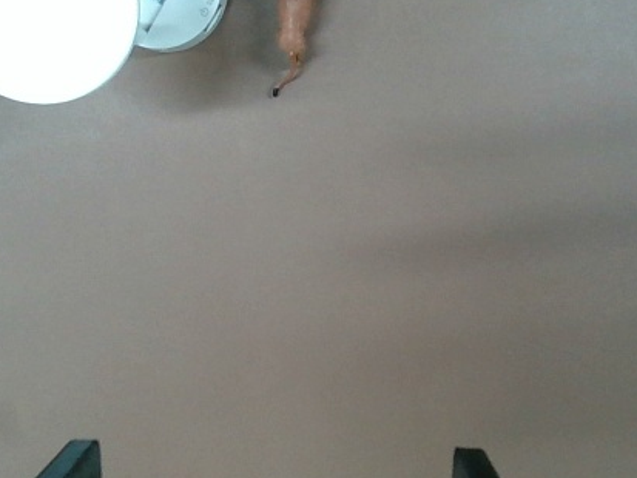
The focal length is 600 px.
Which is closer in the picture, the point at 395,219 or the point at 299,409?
the point at 395,219

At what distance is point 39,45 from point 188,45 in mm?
212

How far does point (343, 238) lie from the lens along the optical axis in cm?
61.2

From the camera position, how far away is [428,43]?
0.57 m

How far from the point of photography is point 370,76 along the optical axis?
577 millimetres

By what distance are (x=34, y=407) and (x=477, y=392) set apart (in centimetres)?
48.9

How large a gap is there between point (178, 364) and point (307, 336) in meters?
0.14

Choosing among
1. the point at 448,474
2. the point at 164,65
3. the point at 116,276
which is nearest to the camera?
the point at 164,65

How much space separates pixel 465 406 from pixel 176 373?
0.32m

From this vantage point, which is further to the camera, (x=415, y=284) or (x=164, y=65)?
(x=415, y=284)

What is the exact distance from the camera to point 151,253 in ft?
2.01

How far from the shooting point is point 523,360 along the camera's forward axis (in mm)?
645

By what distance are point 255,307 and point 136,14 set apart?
0.34 meters

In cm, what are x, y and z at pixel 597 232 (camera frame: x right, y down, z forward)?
(28.7, -0.7, 61.5)

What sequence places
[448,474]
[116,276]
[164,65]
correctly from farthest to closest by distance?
[448,474]
[116,276]
[164,65]

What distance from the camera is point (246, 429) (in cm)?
66.0

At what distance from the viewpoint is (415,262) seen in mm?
619

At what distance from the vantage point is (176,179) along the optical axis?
0.60 m

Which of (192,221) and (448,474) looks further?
(448,474)

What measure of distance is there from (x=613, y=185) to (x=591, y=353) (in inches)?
7.21

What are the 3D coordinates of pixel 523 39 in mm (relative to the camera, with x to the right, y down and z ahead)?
(194, -189, 571)

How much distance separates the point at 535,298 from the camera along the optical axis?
63.0 centimetres

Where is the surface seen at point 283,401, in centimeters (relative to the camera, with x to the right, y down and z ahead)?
(-3.9, 17.9, 65.2)
